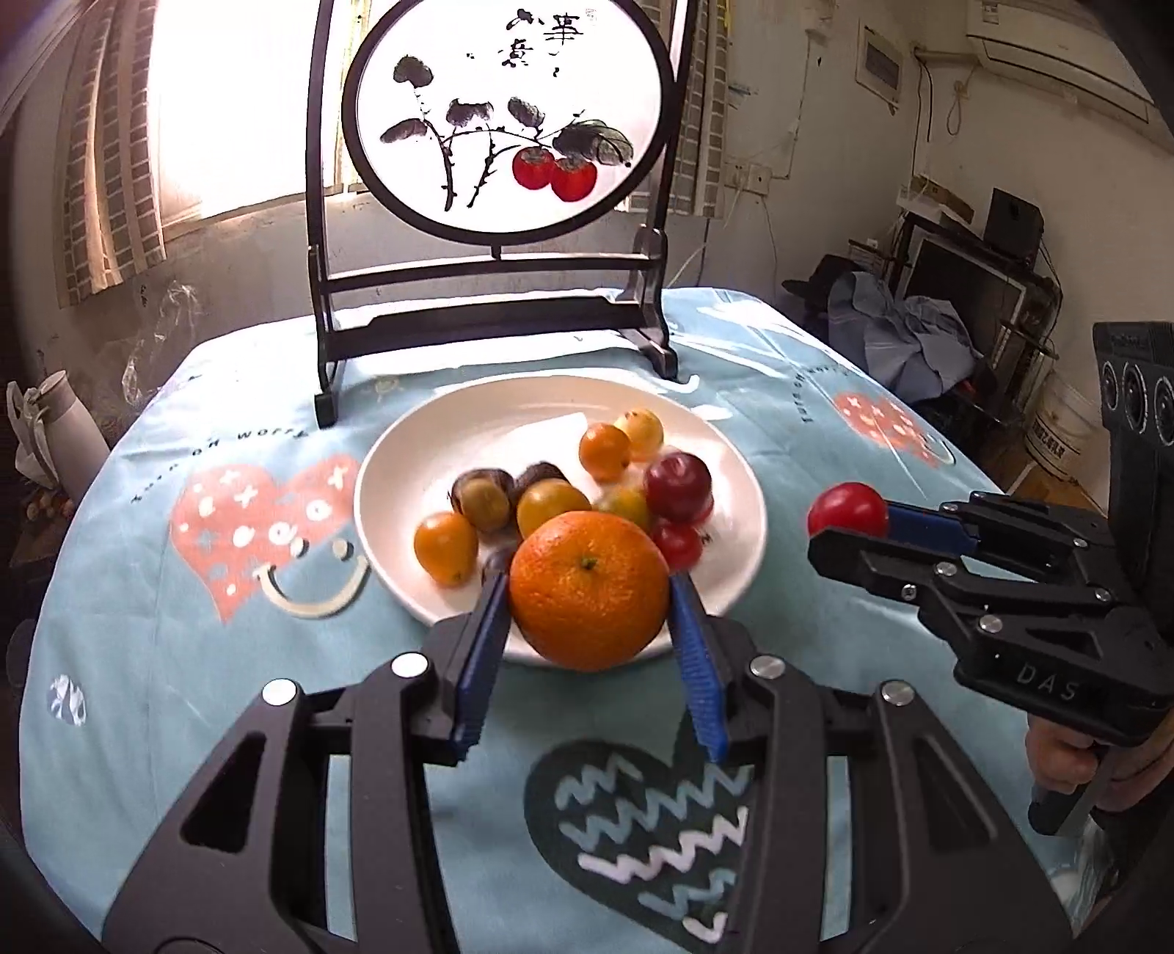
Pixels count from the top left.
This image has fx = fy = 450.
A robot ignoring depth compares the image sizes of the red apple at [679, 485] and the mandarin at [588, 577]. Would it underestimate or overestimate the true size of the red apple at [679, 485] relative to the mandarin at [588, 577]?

underestimate

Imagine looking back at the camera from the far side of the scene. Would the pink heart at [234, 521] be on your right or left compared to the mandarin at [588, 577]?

right

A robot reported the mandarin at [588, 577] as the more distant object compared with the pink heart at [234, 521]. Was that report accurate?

no

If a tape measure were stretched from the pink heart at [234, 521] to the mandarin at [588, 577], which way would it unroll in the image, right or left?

right

